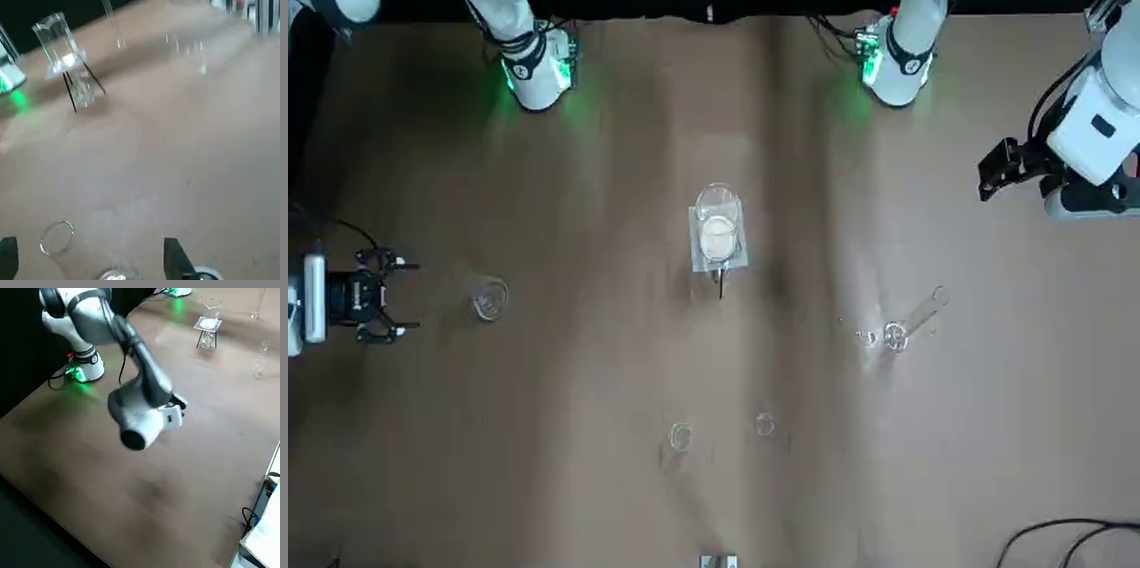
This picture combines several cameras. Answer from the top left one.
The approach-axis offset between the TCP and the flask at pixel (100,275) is 173mm.
